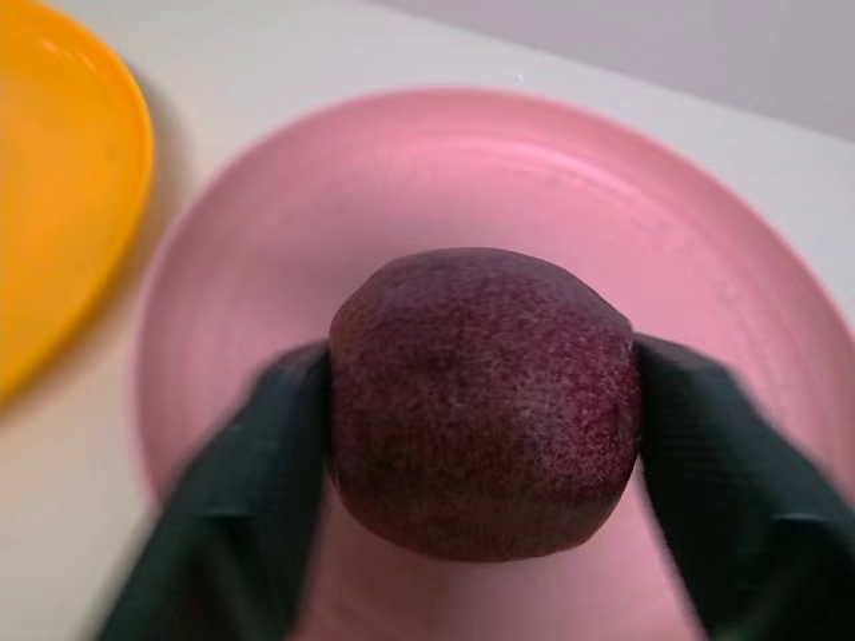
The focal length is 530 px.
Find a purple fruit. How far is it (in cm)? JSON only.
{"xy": [488, 397], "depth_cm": 7.7}
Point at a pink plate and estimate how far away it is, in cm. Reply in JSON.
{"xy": [378, 179], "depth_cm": 18.6}
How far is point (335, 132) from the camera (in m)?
0.19
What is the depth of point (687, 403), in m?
0.07
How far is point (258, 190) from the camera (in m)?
0.17
